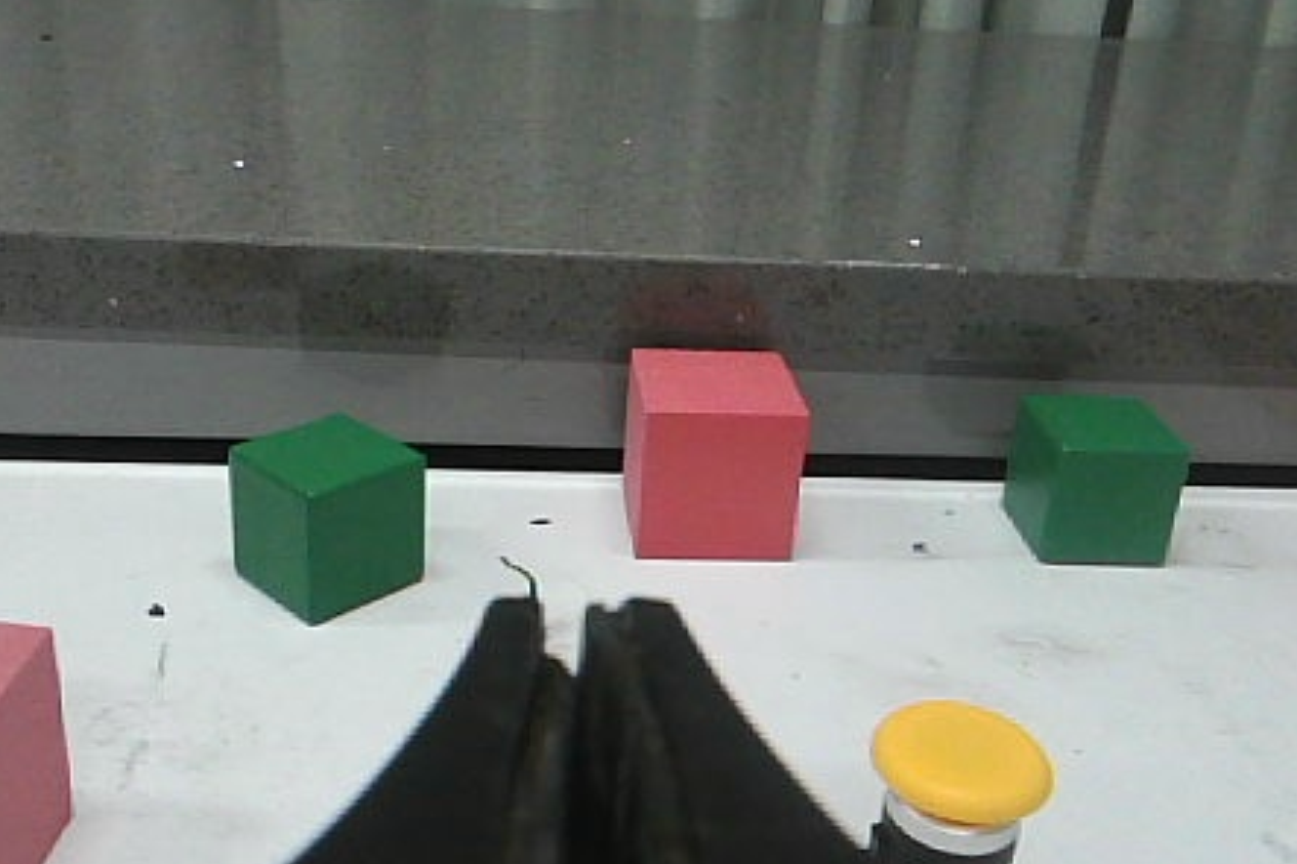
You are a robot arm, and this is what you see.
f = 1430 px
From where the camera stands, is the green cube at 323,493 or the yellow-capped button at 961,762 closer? yellow-capped button
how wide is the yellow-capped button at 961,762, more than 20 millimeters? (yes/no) Yes
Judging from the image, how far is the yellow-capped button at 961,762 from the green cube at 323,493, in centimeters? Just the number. 23.1
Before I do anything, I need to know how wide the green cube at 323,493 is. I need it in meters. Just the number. 0.064
